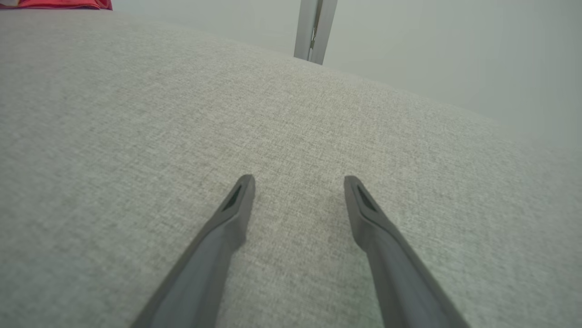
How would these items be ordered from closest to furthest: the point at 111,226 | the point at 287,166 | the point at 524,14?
the point at 111,226 → the point at 287,166 → the point at 524,14

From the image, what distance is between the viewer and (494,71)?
448mm

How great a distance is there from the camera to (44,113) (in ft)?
0.395

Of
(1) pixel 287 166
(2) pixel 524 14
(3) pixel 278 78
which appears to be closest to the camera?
(1) pixel 287 166

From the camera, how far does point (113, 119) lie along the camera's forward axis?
12.4 cm

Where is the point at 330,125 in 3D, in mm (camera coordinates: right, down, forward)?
(27, -25, 151)

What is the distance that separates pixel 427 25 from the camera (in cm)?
44.2

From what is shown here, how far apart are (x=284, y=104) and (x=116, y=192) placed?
0.113m

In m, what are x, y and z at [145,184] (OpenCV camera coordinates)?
(-0.064, 0.010, 0.097)

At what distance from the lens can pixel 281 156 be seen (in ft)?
0.398

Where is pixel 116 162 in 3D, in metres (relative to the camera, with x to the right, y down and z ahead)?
(-0.082, 0.000, 0.104)

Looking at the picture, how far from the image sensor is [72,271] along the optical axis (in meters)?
0.071

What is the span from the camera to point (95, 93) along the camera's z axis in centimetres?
14.0

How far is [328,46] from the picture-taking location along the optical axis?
0.531 meters

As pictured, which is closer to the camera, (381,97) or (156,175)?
(156,175)

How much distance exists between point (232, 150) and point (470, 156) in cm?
16.3

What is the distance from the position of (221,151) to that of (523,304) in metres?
0.149

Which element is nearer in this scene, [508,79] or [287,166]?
[287,166]

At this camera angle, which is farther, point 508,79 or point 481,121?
point 508,79

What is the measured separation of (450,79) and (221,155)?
566 mm

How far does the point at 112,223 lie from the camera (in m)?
0.083

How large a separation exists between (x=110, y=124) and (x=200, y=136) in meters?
0.050

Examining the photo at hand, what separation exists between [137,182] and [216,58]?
0.153 m
